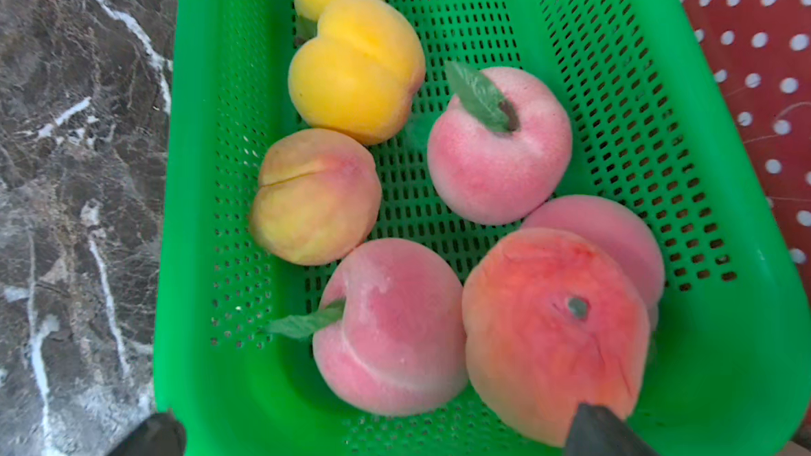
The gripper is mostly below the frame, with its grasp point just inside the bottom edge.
With respect to the fingers, the orange-red peach at (x=552, y=330) is located on the right.
From the lens, the orange-red peach at (x=552, y=330) is about 0.160 m away.
